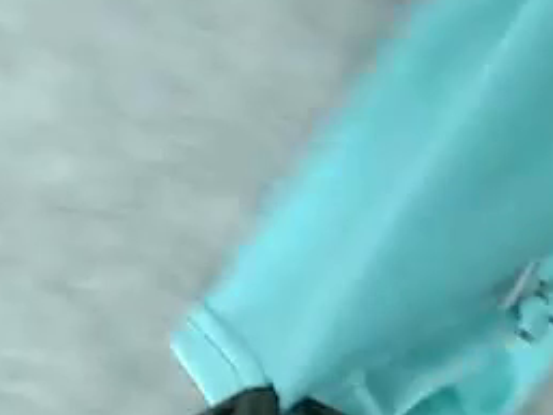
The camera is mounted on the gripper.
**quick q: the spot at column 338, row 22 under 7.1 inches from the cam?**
no

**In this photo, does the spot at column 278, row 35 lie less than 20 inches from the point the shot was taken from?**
yes

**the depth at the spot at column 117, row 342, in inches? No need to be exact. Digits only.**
14

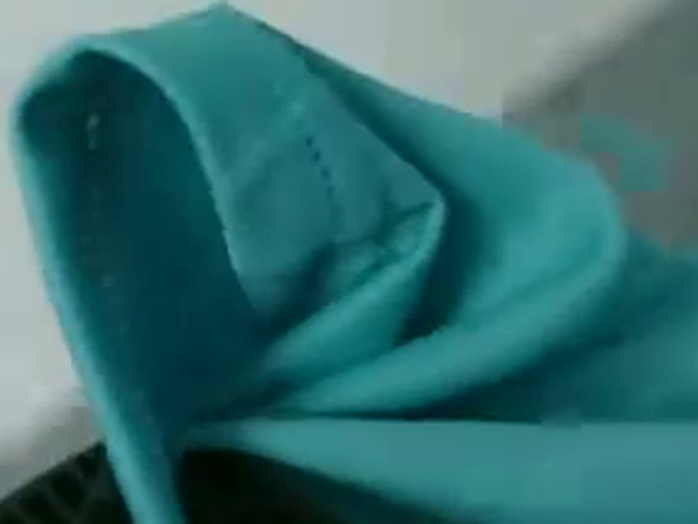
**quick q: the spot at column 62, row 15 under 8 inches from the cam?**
no

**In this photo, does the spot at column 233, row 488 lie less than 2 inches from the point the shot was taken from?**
no

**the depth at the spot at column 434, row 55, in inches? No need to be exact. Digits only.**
18

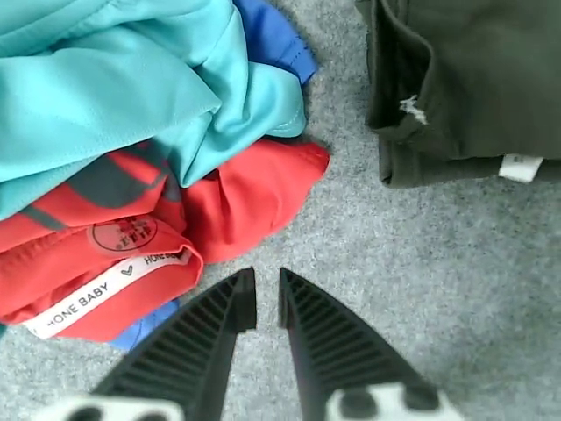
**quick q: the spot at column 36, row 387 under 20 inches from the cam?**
yes

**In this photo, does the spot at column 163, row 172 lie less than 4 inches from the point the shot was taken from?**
no

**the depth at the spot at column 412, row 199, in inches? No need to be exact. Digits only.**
9

